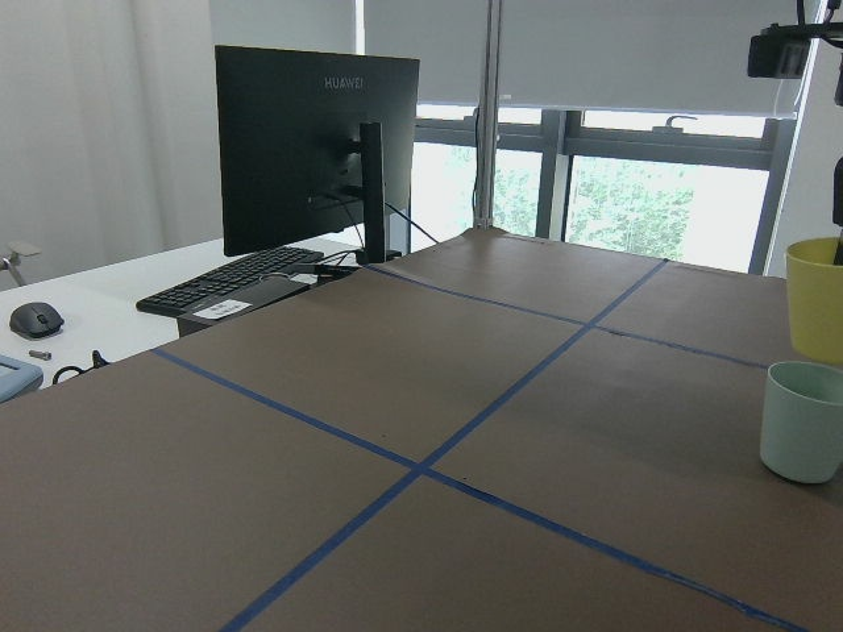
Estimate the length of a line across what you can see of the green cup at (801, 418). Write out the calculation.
True size: about 10.2 cm
Endpoints: (801, 362), (801, 482)
Size in the image = 482 - 362 = 120 px
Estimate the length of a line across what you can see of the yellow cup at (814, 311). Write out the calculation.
True size: about 9.9 cm
Endpoints: (814, 238), (814, 358)
Size in the image = 358 - 238 = 120 px
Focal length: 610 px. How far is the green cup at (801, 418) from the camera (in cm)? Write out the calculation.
Distance from the camera = focal length * true size / size in the image = 610 * 10.2 / 120 = 51.9 cm
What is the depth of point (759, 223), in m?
2.17
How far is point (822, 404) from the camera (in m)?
0.47
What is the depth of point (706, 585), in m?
0.41
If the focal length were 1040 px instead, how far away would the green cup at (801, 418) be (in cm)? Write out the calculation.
Distance from the camera = focal length * true size / size in the image = 1040 * 10.2 / 120 = 88.4 cm
